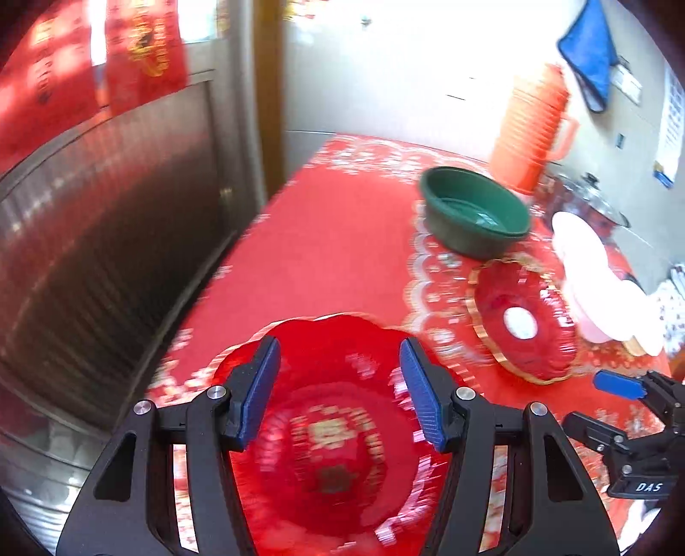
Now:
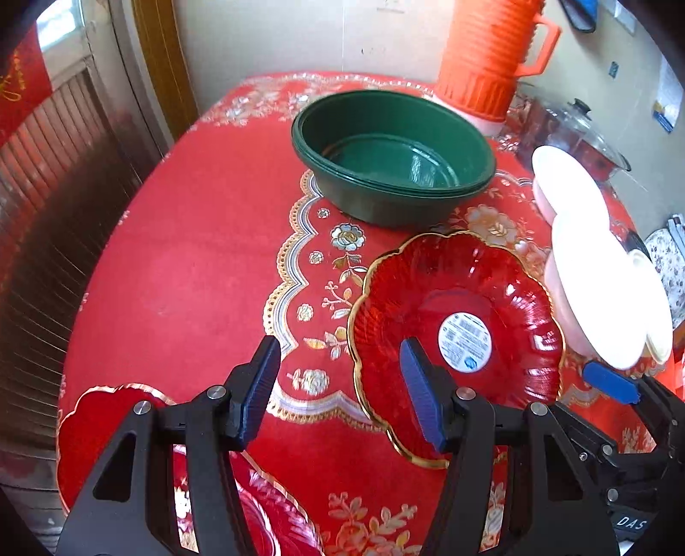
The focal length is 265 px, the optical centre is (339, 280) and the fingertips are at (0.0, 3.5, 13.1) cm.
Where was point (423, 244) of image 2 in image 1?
[495, 265]
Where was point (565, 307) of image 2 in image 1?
[579, 311]
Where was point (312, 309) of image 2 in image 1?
[435, 296]
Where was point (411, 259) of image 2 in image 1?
[490, 273]
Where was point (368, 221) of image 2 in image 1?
[461, 251]
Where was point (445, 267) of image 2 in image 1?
[506, 280]
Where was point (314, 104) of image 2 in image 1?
[429, 171]
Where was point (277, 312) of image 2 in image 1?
[414, 295]
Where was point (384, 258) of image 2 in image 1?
[479, 268]
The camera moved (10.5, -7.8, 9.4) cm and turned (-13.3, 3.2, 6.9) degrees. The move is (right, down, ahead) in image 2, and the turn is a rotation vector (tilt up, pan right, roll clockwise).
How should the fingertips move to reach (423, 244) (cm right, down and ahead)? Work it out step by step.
Match in image 1: (495, 265)
Lens distortion: too large to triangulate
Estimated depth: about 17.5 cm
Right of the camera: about 5.8 cm
Down from the camera: about -2.4 cm
Offset = (right, down, depth) - fingertips = (5.8, -2.4, 17.5) - (0.0, 3.5, 13.1) = (5.8, -5.9, 4.4) cm
Between the fingers? no
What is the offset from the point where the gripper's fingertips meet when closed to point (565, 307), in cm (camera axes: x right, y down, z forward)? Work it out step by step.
Match in image 1: (579, 311)
Lens distortion: too large to triangulate
Estimated depth: about 14.1 cm
Right of the camera: about 16.7 cm
Down from the camera: about 2.1 cm
Offset = (right, down, depth) - fingertips = (16.7, 2.1, 14.1) - (0.0, 3.5, 13.1) = (16.7, -1.4, 1.0) cm
Between the fingers? no
